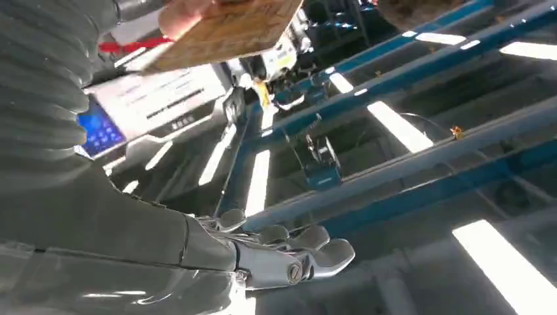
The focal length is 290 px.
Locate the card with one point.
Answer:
[227,26]

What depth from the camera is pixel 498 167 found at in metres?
2.007

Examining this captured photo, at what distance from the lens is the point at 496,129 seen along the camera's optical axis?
2.203 metres

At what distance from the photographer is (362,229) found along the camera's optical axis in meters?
2.168

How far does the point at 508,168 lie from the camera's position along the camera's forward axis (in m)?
2.006

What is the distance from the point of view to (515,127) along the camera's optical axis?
2189mm

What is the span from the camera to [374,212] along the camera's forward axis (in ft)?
7.007

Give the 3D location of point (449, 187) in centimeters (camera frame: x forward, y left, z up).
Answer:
(205.5, -124.2, -20.4)

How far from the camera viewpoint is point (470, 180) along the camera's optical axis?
6.684 feet

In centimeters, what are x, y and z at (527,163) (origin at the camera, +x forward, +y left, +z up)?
(199.1, -175.6, -2.6)

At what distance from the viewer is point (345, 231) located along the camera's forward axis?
218.5cm
